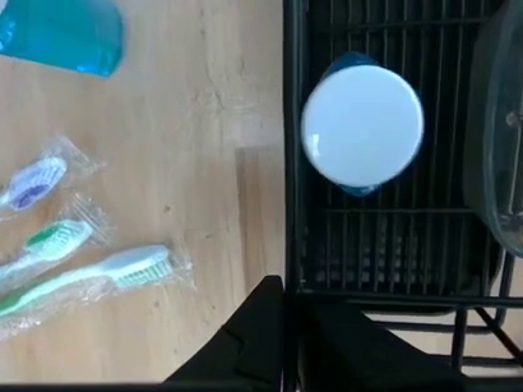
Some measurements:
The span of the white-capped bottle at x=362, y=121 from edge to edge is 0.023 metres.
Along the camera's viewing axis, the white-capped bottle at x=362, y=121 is 0.079 metres out.
